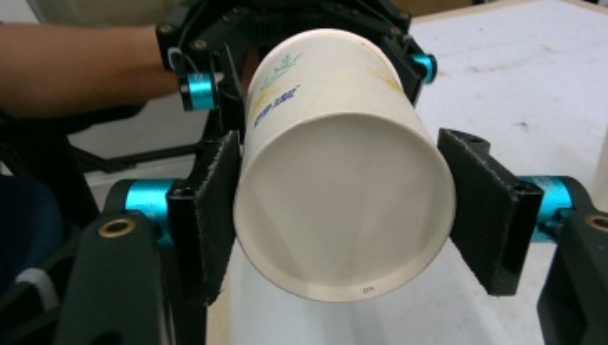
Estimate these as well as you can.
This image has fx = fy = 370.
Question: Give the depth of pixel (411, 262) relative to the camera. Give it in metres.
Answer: 0.092

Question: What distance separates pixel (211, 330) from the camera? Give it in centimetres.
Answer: 20.3

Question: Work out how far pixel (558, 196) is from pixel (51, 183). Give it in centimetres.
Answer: 50.7

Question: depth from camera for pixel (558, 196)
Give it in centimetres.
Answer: 7.3

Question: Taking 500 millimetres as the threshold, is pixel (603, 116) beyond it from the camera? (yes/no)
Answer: No

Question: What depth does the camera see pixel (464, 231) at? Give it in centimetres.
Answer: 9.0

